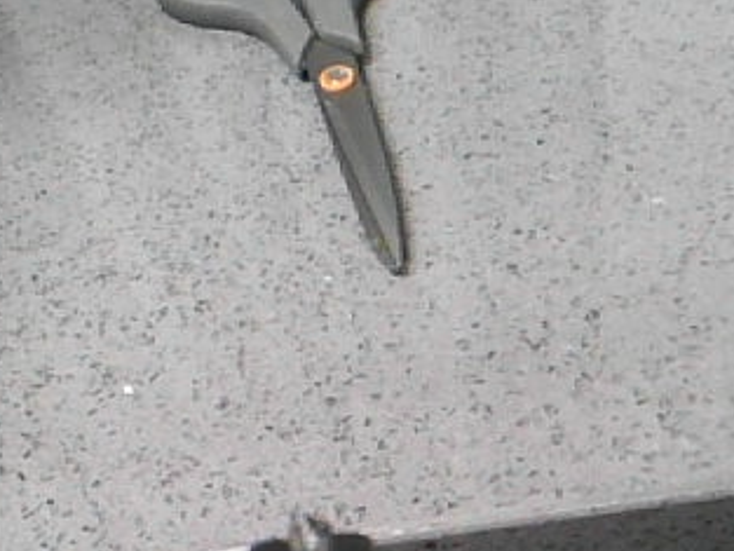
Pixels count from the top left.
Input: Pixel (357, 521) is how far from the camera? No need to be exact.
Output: Its depth is about 25 centimetres.
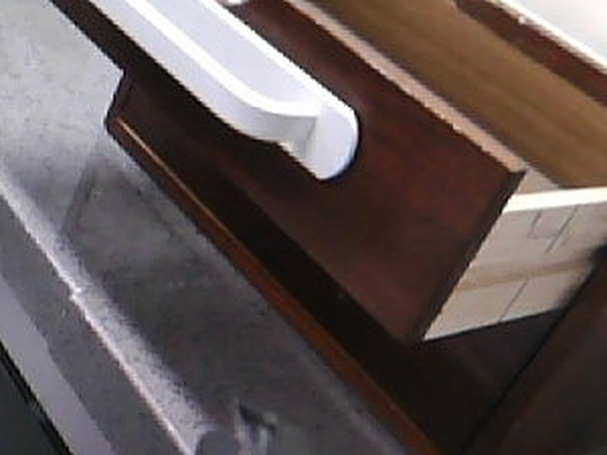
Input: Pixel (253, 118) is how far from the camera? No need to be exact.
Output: Its depth is about 36 centimetres.
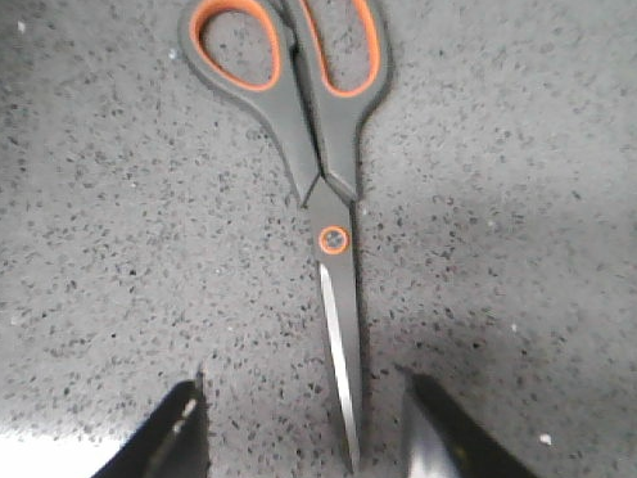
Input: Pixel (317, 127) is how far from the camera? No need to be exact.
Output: Its depth is about 24 centimetres.
